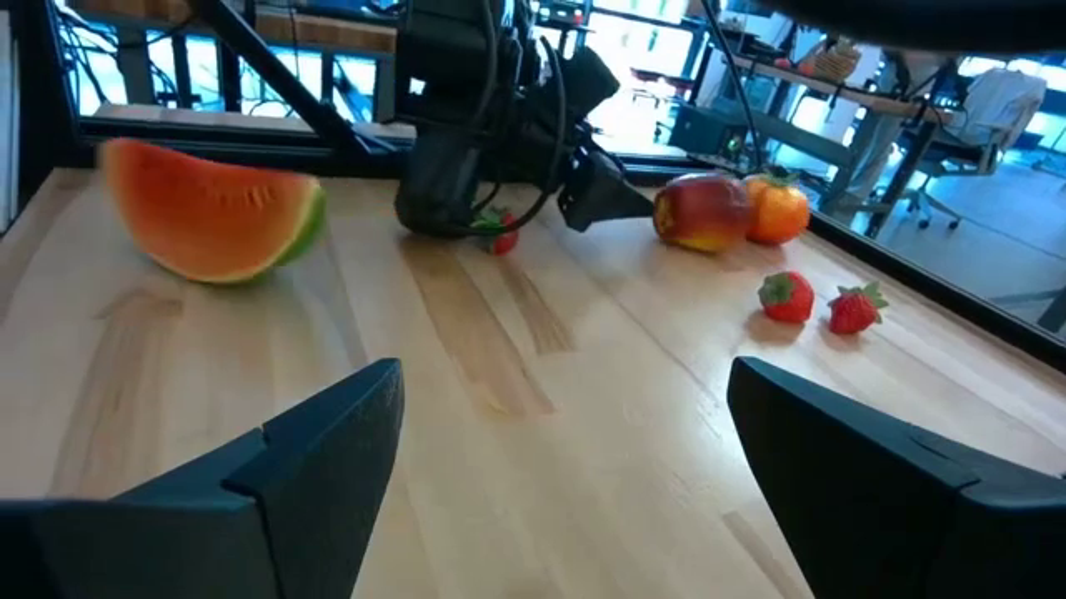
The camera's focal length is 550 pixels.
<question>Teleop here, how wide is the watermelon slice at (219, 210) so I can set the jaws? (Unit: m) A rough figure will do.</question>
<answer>0.07 m</answer>
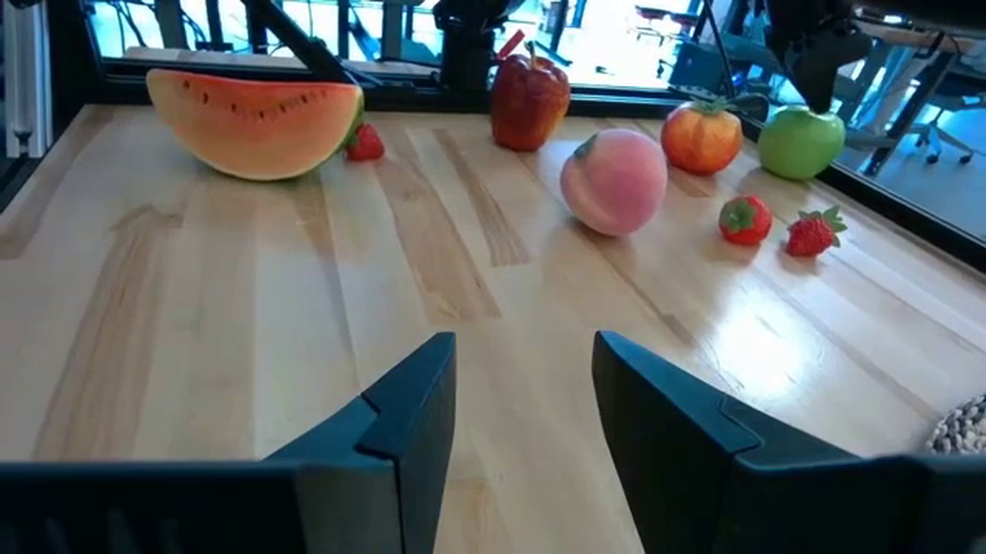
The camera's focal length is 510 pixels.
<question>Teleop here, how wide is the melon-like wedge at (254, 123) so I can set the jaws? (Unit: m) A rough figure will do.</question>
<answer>0.07 m</answer>
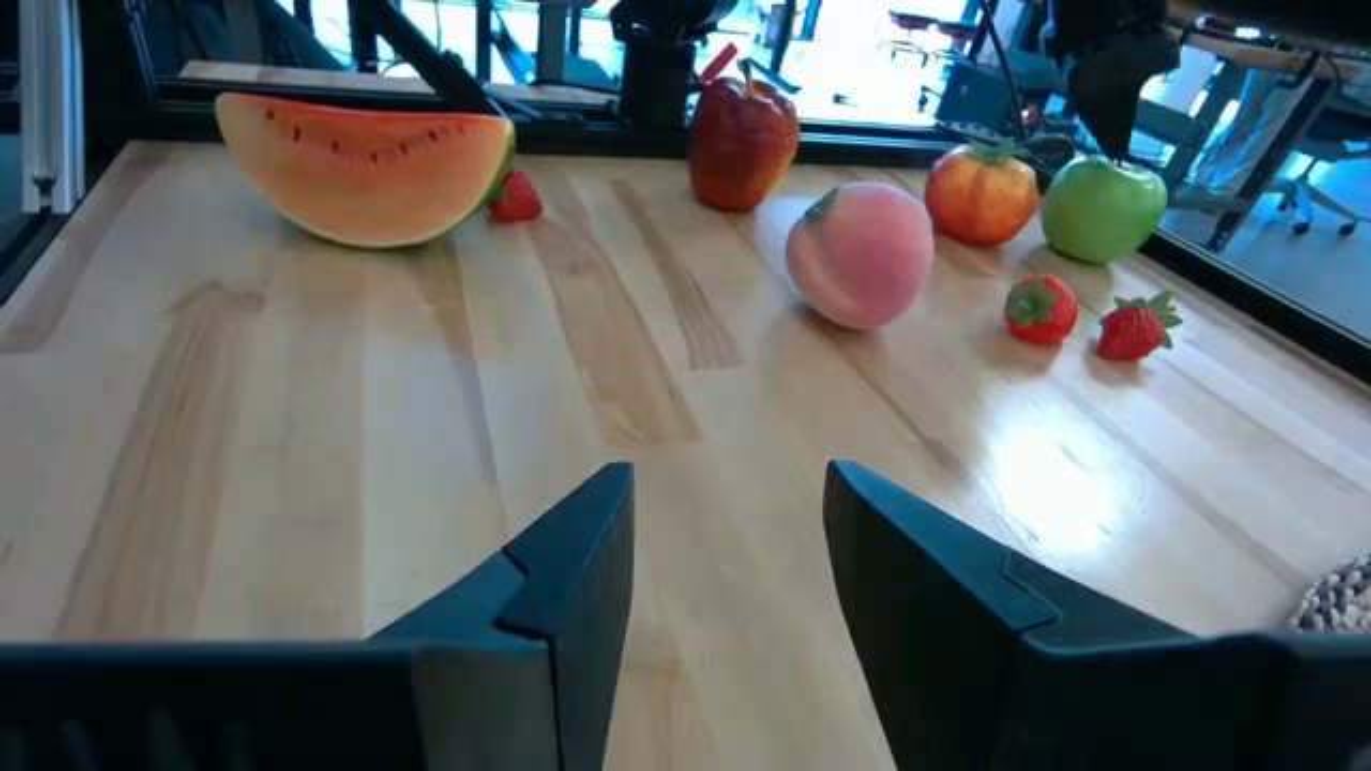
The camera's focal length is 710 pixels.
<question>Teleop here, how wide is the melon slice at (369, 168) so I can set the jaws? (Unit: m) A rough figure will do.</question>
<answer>0.07 m</answer>
